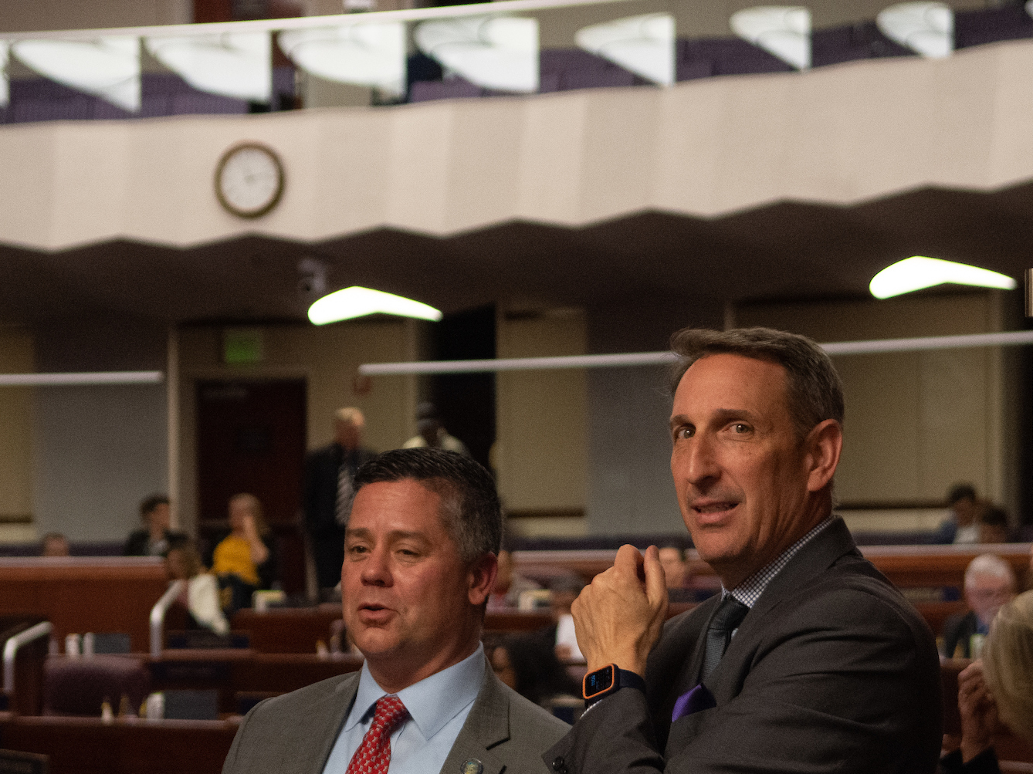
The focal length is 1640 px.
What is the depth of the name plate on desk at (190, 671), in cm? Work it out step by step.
Edge pixels: (151, 673), (231, 673)
Actual size ≈ 33.4 cm
Size in the image = 231 - 151 = 80 px
Distance = focal length · actual size / size in the image = 1640 · 33.4 / 80 = 684.7 cm
